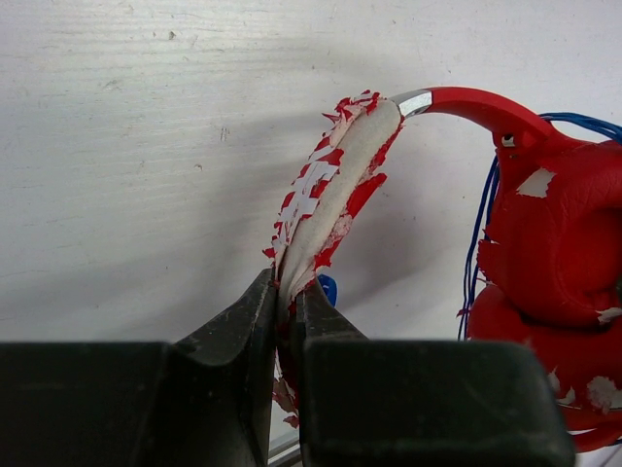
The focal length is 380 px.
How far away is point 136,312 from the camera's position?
0.598ft

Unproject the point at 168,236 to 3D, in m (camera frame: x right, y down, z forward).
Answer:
(-0.064, 0.000, 0.180)

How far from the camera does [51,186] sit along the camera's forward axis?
150mm

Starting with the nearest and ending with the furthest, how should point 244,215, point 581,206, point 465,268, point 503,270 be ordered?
1. point 581,206
2. point 503,270
3. point 244,215
4. point 465,268

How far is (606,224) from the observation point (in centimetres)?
15.2

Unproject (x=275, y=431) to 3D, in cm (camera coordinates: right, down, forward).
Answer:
(-1.9, 13.0, 25.5)

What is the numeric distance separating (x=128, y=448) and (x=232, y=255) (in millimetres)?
171

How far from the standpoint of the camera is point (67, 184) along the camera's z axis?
0.501 feet

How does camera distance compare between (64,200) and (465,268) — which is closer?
(64,200)

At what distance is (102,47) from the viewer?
0.14 metres

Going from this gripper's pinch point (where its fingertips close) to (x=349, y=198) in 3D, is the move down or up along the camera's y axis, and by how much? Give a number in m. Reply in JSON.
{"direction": "up", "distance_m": 0.029}

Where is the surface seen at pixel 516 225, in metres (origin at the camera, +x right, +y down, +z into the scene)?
(0.089, -0.005, 0.158)

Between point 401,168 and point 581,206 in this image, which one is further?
point 401,168

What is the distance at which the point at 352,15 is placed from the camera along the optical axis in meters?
0.19

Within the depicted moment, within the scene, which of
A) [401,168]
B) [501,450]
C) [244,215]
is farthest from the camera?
[401,168]

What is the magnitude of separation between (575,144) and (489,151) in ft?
0.44

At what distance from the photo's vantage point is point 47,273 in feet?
0.52

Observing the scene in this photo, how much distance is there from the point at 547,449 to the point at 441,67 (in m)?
0.25

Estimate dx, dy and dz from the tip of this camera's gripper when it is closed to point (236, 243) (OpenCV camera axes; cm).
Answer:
(-2.9, -1.3, 4.9)

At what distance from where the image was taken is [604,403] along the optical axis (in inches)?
5.54

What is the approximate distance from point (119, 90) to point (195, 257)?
0.266 feet

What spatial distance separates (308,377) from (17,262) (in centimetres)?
16.6

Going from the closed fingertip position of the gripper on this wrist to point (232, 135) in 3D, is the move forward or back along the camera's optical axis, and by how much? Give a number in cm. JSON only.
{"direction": "forward", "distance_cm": 3.2}

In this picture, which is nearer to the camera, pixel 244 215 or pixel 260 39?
pixel 260 39

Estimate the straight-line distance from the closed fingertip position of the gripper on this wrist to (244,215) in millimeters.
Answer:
60

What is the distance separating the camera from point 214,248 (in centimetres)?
19.3

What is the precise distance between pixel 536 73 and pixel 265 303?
290mm
